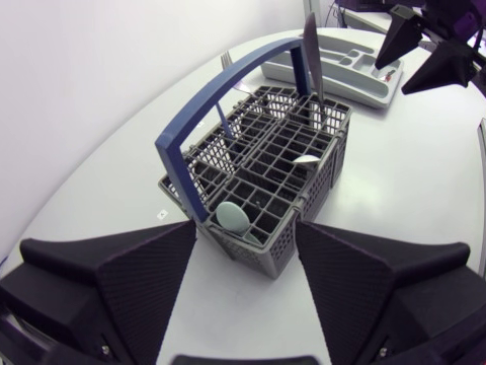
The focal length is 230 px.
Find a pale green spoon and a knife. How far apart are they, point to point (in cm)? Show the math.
Pale green spoon: pixel (232, 215), depth ~ 17.8 cm
Knife: pixel (312, 51), depth ~ 22.8 cm
Offset in the image plane ~ 18.8 cm
Depth offset = 22.8 - 17.8 = 5.0 cm
Distance = sqrt(offset in the image plane**2 + depth offset**2) = sqrt(18.8**2 + 5.0**2) = 19.5 cm
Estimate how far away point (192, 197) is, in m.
0.181
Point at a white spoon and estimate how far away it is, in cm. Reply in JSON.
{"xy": [305, 160], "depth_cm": 21.8}
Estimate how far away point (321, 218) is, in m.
0.306
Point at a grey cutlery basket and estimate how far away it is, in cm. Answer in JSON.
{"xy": [272, 243], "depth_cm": 17.7}
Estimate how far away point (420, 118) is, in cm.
38.7
